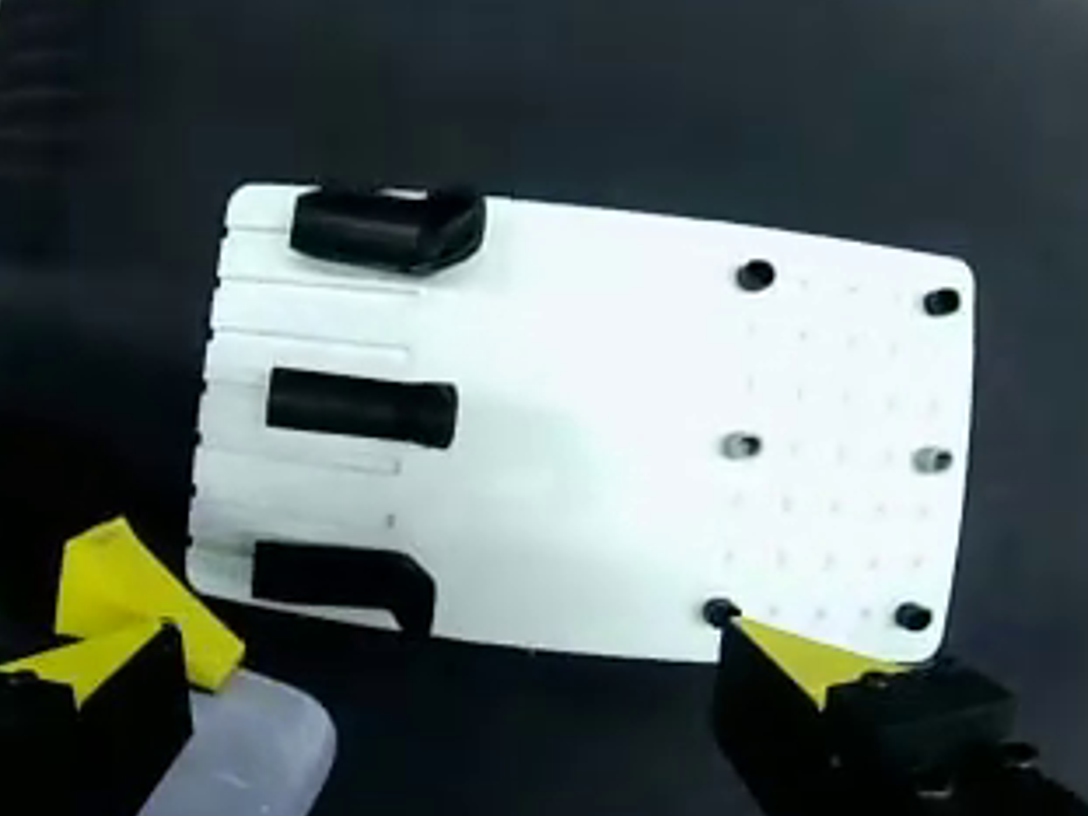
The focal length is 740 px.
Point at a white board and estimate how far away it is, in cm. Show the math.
Pixel: (582, 520)
Opposite edges: (562, 648), (606, 212)
Span in pixels = √((606 − 562)² + (648 − 212)²) = 438 px
Physical span ≈ 15.6 cm
Depth = focal length × physical span ÷ span in pixels = 740 × 15.6 ÷ 438 = 26.4 cm
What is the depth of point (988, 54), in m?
0.256
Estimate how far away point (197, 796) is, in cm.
11.3
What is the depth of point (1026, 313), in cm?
24.7
